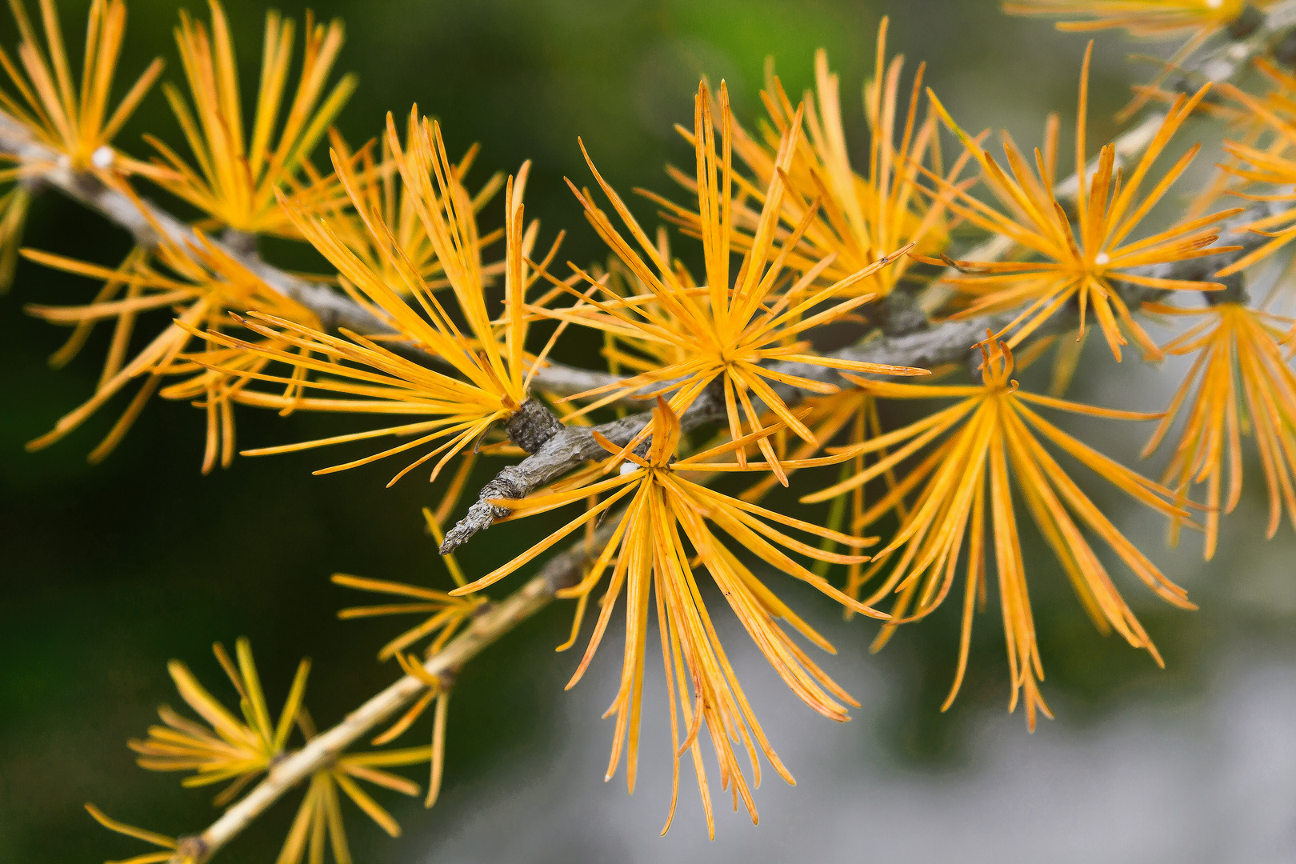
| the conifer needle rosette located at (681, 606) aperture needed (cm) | 3.5 |
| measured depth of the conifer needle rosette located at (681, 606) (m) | 0.068 |
